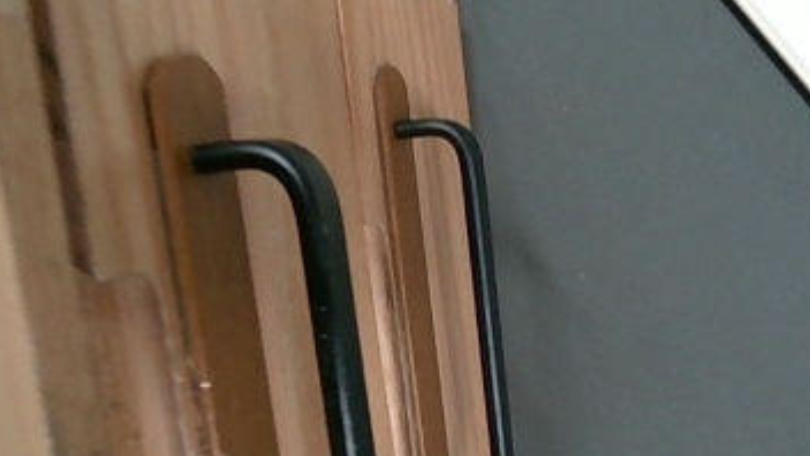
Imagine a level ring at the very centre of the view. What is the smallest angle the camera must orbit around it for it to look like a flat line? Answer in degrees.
69
